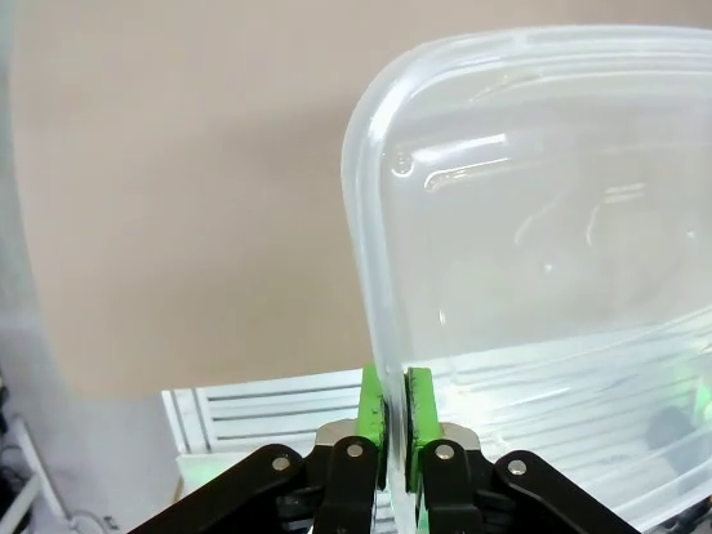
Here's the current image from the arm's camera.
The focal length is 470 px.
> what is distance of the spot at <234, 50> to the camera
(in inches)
14 inches.
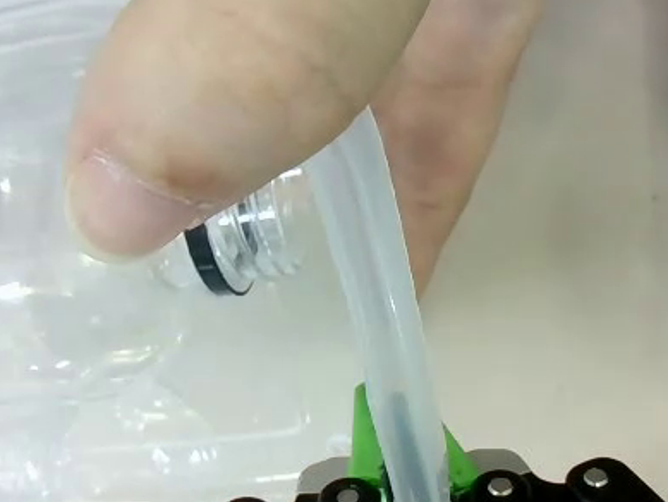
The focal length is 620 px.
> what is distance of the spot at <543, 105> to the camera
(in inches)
10 inches.
